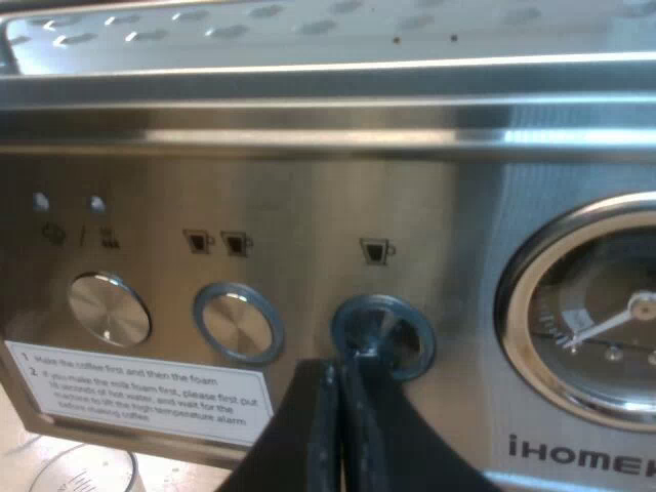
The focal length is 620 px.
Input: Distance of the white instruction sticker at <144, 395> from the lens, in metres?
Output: 0.149
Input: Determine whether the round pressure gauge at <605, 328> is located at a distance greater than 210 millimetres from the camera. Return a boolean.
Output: False
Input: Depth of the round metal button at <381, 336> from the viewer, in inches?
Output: 4.6
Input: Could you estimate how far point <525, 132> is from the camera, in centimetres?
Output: 9.1
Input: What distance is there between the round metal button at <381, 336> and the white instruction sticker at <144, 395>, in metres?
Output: 0.065
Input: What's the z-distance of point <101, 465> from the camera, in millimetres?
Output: 318
